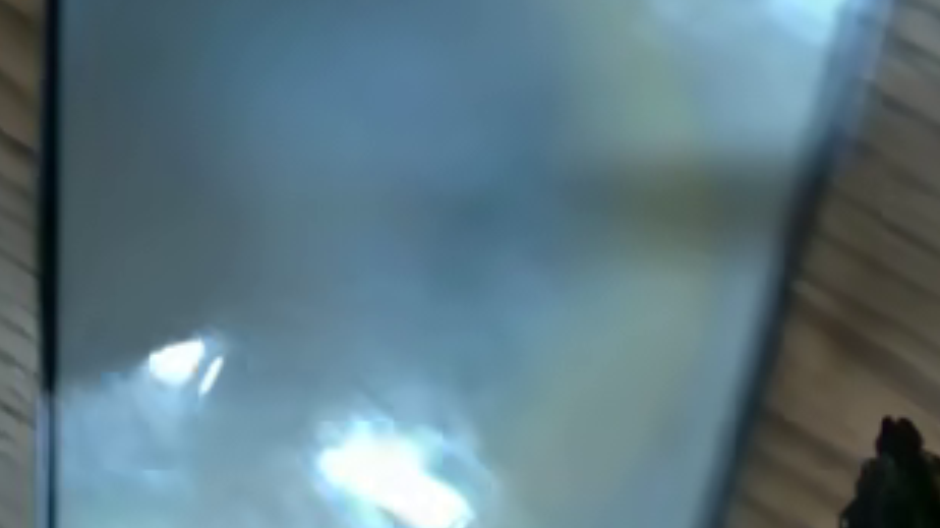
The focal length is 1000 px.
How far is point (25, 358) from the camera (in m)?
0.118
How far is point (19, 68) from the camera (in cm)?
10.6
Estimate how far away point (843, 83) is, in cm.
10.0
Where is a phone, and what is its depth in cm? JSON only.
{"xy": [456, 141], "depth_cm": 9.7}
